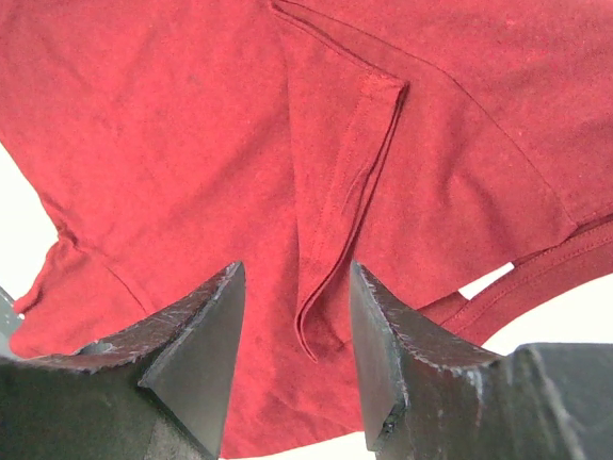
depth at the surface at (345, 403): 268 millimeters
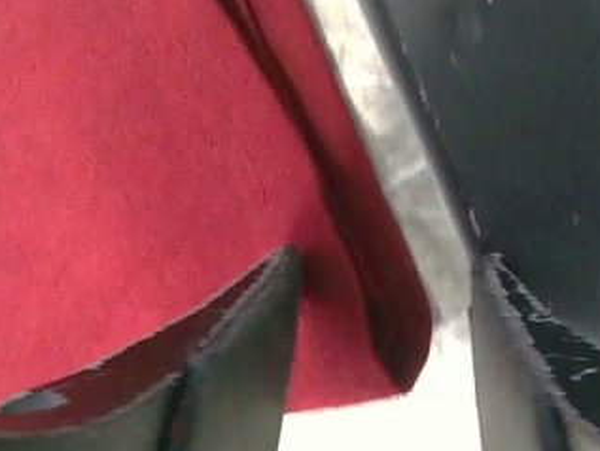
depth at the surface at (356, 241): 157 millimeters
